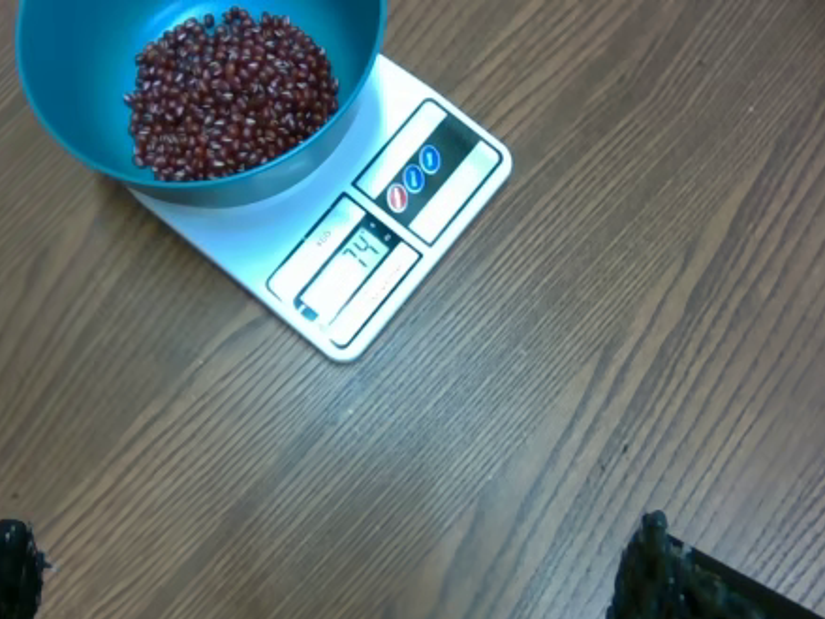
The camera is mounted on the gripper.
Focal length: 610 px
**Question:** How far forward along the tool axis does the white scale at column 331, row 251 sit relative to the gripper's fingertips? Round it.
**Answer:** Approximately 24 cm.

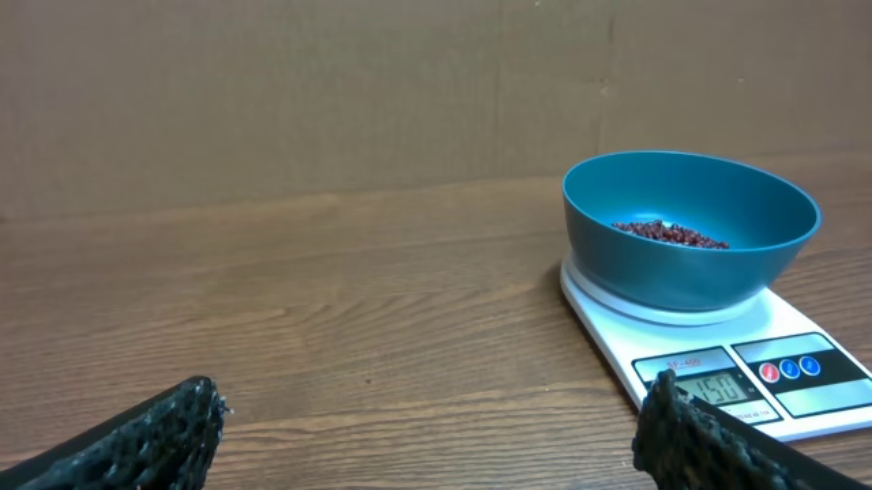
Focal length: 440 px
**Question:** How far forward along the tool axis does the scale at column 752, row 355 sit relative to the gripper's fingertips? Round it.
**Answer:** Approximately 16 cm.

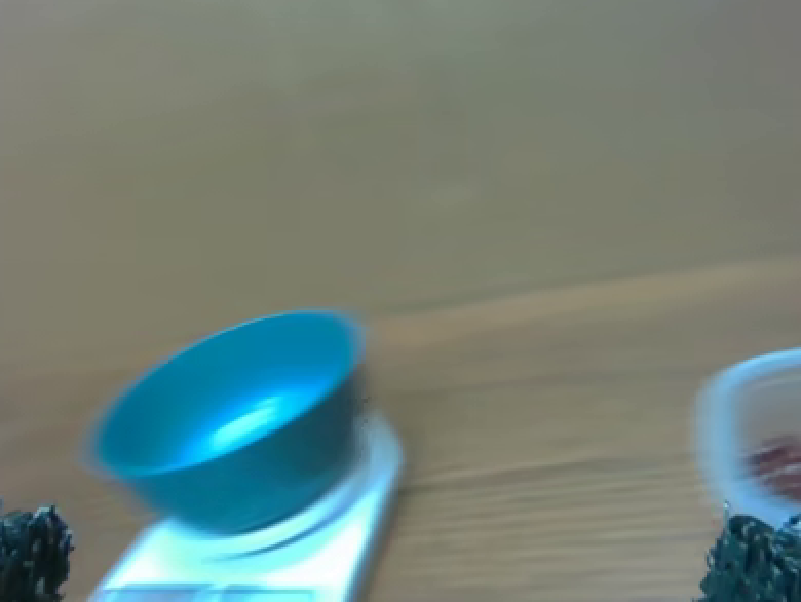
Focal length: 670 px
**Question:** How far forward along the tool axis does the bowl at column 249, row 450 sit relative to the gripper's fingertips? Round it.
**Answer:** Approximately 20 cm.

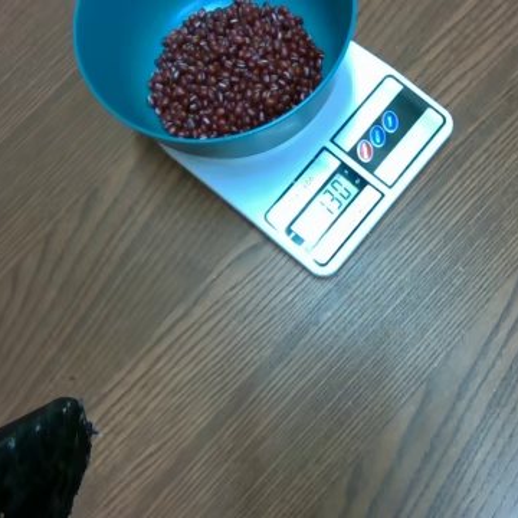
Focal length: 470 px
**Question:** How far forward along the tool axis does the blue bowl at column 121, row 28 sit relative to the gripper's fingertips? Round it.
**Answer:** Approximately 27 cm.

